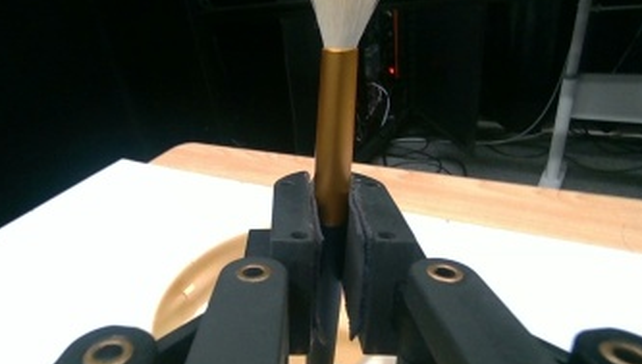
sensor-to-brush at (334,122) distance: 96 mm
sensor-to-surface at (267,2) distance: 1165 mm
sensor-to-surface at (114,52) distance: 1167 mm
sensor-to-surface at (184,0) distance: 1256 mm
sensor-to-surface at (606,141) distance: 1808 mm
